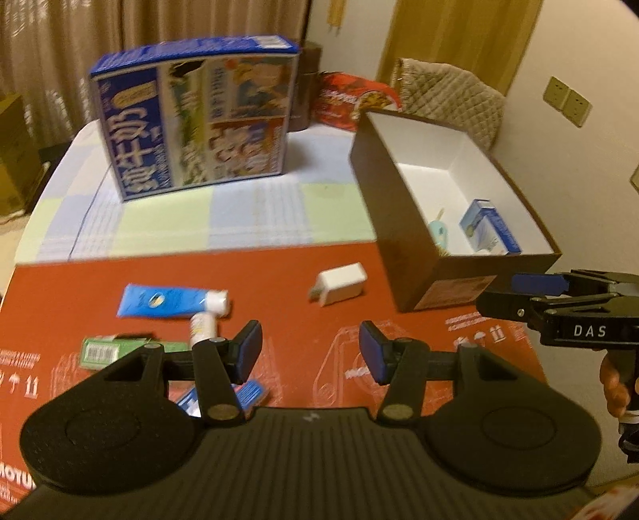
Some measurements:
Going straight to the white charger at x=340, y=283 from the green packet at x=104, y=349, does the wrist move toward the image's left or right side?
Right
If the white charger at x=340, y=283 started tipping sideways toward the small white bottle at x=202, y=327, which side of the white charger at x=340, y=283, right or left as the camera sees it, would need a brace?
Left
